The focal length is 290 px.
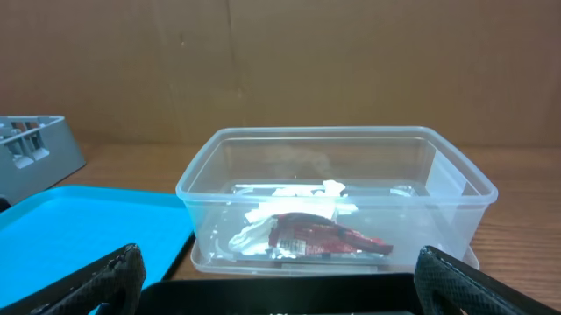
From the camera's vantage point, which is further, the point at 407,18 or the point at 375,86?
the point at 375,86

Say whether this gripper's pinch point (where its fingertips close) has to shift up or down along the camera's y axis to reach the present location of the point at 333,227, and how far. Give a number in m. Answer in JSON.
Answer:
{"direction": "down", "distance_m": 0.040}

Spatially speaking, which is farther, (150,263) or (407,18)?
(407,18)

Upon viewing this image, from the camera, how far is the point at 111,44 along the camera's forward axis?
58.5 centimetres

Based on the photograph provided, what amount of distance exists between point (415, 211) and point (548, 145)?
1.752 feet

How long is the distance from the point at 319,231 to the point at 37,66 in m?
0.725

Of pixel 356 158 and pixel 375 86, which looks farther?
pixel 375 86

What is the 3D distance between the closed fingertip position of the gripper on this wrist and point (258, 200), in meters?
0.182

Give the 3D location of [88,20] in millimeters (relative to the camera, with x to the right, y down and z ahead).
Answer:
(-384, -275, 569)

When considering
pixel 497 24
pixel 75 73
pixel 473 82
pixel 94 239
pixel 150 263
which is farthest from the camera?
pixel 75 73

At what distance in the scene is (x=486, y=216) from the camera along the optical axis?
1.288 feet

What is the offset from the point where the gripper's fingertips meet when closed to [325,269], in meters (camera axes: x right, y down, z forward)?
(0.053, 0.090, 0.218)

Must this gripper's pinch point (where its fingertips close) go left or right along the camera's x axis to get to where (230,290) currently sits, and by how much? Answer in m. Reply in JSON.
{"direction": "left", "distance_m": 0.044}

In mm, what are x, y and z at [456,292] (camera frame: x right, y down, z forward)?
(47, 36, 74)

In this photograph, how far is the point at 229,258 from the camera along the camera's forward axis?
1.081 feet

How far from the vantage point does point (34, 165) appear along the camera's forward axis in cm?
49.0

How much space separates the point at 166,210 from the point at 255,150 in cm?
16.6

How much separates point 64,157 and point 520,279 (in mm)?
728

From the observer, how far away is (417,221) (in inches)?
10.85

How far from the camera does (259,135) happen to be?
17.29 inches

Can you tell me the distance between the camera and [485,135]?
58.7 cm

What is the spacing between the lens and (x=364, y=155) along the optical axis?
438 mm

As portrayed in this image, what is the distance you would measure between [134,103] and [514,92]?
787mm

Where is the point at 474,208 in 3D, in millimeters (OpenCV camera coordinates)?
(183, 49, 263)

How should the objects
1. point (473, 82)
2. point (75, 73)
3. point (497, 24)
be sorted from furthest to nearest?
point (75, 73), point (473, 82), point (497, 24)

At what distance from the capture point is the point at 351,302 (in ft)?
0.884
